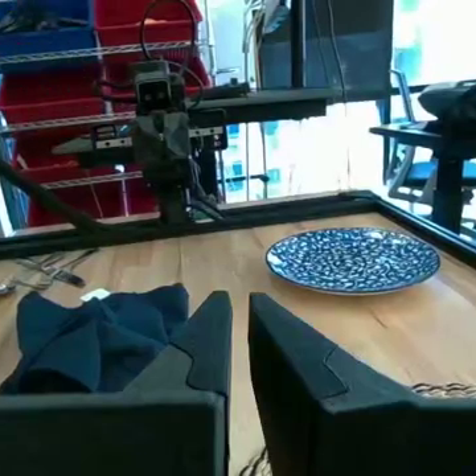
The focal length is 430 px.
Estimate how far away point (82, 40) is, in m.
2.38
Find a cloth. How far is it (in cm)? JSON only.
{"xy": [91, 344], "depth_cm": 33.1}
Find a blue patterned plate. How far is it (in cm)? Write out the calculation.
Pixel: (349, 262)
Opposite edges: (267, 261), (439, 261)
Apparent size = 439 − 267 = 172 px
Physical size ≈ 20.7 cm
Depth = focal length × physical size / apparent size = 430 × 20.7 / 172 = 51.8 cm
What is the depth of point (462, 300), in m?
0.47
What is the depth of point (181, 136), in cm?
56.3
